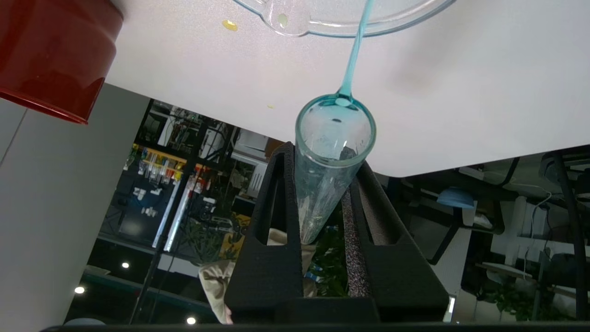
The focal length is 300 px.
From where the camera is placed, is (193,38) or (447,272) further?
(447,272)

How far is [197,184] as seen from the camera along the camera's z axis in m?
2.150

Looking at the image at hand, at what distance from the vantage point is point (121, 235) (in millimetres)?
4087

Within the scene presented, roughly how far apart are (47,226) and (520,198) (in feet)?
11.153

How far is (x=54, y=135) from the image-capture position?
0.545m

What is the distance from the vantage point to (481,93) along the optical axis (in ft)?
0.606

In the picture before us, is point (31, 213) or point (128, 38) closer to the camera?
point (128, 38)

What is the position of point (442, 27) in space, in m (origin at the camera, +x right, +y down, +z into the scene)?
(0.073, -0.066, 0.144)

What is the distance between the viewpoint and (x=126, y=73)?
0.395 meters

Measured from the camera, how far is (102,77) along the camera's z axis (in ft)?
0.738

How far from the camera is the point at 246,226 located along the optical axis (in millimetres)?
2758

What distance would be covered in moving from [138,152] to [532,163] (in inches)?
102.80

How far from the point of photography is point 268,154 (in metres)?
2.624

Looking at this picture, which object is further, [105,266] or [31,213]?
[105,266]

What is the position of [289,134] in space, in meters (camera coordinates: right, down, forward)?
(-0.004, -0.043, 0.434)

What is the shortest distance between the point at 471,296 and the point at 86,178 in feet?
11.239

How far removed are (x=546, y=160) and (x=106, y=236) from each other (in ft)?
15.929

